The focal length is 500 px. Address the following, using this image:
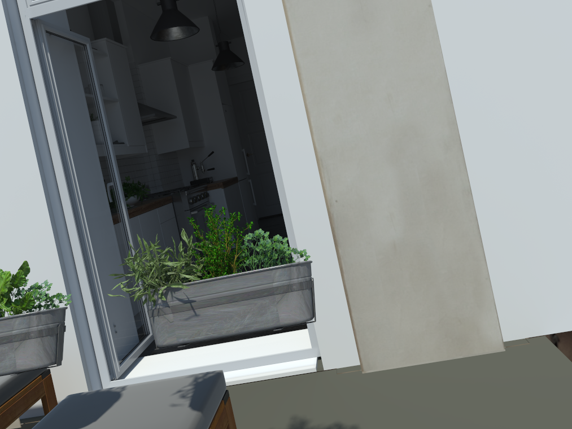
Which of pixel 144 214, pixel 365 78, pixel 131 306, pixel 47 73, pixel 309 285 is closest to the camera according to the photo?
pixel 309 285

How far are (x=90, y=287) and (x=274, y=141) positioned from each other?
128 cm

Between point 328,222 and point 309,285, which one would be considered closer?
point 309,285

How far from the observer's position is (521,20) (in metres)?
2.14

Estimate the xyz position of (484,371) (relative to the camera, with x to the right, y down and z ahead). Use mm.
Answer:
(827, 648, 2162)

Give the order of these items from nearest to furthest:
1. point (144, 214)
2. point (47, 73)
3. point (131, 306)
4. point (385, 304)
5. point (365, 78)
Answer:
point (365, 78), point (385, 304), point (47, 73), point (144, 214), point (131, 306)

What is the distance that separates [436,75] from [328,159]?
60 cm

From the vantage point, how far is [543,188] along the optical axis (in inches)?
88.6

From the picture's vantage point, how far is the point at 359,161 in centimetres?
224

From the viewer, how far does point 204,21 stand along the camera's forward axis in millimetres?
6571

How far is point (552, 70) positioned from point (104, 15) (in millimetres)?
4234

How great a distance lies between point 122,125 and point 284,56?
2.48 metres

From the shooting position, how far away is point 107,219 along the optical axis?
29.3 feet

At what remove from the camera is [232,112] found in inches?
257

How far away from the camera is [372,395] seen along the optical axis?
2.18 m

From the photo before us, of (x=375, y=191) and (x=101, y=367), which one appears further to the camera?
(x=101, y=367)

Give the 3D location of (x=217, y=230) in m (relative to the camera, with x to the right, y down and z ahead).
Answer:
(-0.20, 0.05, 1.46)

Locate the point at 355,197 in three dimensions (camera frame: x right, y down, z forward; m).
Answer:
(0.32, -0.08, 2.26)

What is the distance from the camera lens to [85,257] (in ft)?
9.03

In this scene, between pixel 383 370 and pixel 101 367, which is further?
pixel 101 367

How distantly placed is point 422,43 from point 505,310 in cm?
128

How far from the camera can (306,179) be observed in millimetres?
2367

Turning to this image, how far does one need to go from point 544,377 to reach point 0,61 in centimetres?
286
